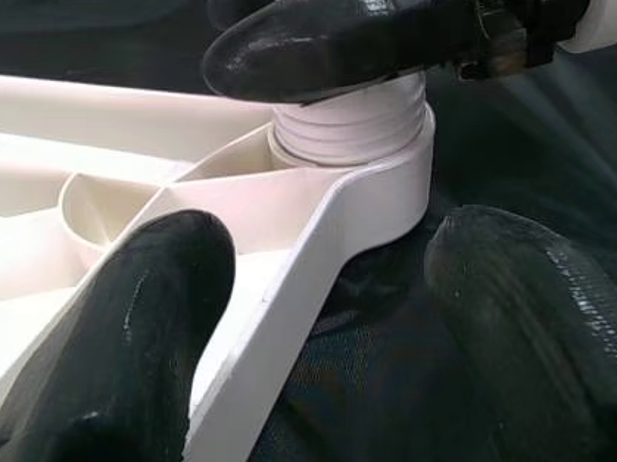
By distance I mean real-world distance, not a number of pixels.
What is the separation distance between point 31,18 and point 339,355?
1.055 ft

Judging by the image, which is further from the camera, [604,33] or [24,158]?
[24,158]

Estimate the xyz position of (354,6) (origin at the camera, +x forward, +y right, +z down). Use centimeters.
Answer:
(14.3, 1.1, -5.3)

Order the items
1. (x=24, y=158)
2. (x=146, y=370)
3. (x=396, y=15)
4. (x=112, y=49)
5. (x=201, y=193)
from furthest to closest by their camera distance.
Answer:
(x=112, y=49) → (x=24, y=158) → (x=201, y=193) → (x=396, y=15) → (x=146, y=370)

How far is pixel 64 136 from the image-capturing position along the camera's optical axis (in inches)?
9.58

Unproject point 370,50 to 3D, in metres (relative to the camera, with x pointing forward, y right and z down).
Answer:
(0.147, 0.015, -0.043)

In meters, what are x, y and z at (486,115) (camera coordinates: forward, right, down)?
(0.238, 0.069, -0.045)

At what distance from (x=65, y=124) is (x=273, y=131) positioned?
104 mm

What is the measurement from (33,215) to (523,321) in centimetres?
18.0

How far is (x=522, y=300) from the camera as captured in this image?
0.236ft

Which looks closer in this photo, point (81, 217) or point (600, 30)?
point (600, 30)

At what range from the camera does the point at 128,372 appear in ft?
0.203

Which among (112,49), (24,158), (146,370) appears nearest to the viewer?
(146,370)

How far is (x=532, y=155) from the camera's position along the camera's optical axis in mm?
219

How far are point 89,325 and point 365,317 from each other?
122mm

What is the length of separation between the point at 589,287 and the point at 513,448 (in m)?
0.021

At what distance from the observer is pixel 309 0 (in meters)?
0.147

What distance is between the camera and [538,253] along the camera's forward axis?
76mm

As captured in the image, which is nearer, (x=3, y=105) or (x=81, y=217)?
(x=81, y=217)

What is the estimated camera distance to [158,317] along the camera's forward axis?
7.0 cm

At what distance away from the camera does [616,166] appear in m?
0.210

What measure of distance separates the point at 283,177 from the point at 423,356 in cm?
6.4

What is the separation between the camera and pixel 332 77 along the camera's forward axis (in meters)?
0.151
